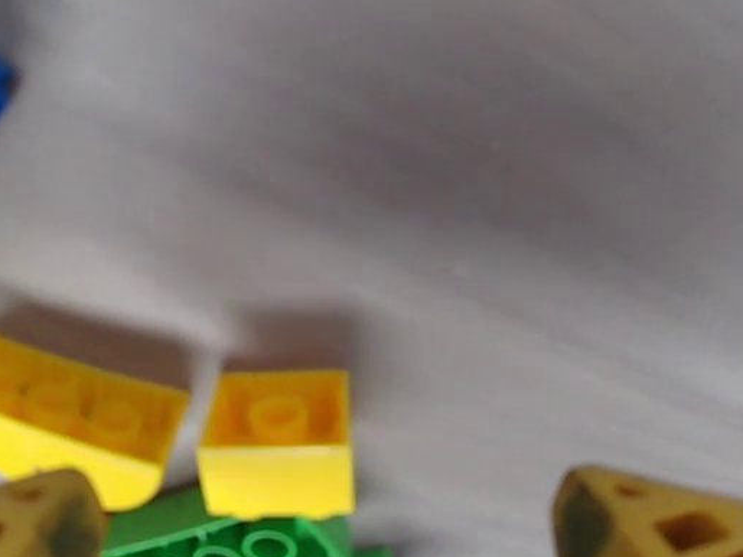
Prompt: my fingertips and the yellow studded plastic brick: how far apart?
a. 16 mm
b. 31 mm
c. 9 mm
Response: b

